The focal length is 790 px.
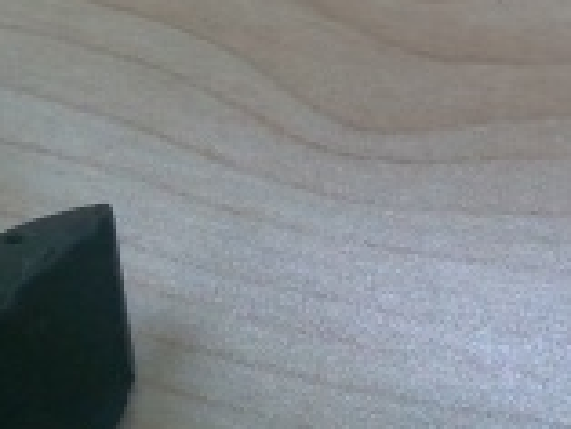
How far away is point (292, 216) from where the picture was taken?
0.109 meters

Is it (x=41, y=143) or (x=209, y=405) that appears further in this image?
(x=41, y=143)

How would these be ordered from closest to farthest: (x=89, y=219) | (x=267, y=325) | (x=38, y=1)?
1. (x=89, y=219)
2. (x=267, y=325)
3. (x=38, y=1)

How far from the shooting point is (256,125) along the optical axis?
0.116 m

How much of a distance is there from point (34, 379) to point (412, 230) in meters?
0.051

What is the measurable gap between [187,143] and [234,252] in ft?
0.061

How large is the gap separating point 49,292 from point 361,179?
1.87 inches

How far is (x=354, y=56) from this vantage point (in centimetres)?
11.8

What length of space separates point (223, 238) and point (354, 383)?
2.7 cm

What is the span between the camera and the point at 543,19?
115 millimetres

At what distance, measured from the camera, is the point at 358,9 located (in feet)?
0.398

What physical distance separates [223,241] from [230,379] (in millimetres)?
19

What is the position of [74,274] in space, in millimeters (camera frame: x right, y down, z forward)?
(-19, 5, 79)

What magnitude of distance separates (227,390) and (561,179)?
0.052 metres

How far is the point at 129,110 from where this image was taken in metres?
0.121

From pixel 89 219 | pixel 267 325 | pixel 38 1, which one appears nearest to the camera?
pixel 89 219

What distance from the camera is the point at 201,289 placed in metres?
0.107

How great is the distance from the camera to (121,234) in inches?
4.45

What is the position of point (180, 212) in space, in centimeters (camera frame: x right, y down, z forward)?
(-1.4, 0.0, 11.3)

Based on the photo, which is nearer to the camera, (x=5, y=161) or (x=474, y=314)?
(x=474, y=314)

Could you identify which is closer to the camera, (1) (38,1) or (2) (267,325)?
(2) (267,325)

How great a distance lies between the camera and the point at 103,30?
0.127 meters

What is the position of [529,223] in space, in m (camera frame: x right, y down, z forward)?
(0.033, 0.001, 0.102)
